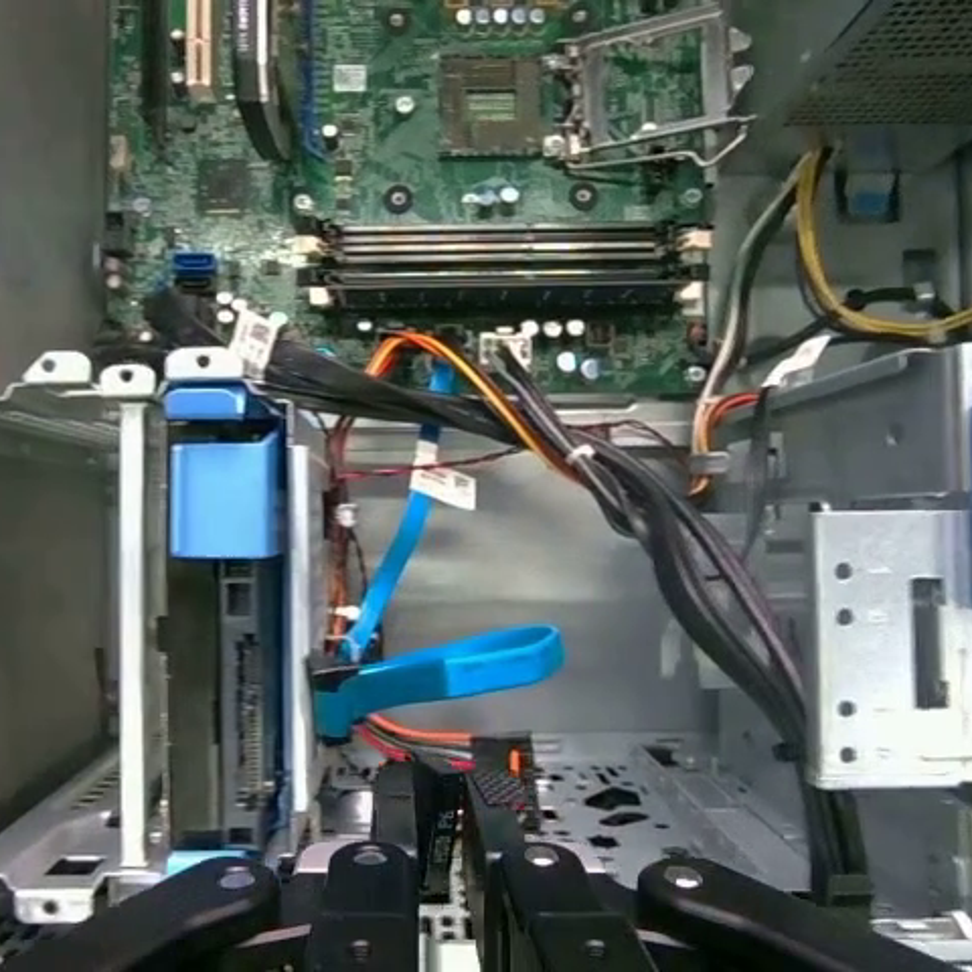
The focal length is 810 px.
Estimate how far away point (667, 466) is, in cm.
32.4
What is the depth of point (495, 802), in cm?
14.1
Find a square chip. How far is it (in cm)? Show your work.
Location: (491, 106)
Edge pixels: (440, 106), (539, 106)
Size in pixels = 539 − 440 = 99 px
Actual size ≈ 4.0 cm
Distance from the camera = focal length × actual size / size in pixels = 810 × 4.0 / 99 = 32.7 cm
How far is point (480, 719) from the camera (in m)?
0.336
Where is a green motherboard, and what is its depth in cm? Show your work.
Location: (420, 102)
Edge pixels: (110, 184), (705, 199)
Size in pixels = √((705 − 110)² + (199 − 184)²) = 595 px
Actual size ≈ 24.2 cm
Distance from the camera = focal length × actual size / size in pixels = 810 × 24.2 / 595 = 32.9 cm
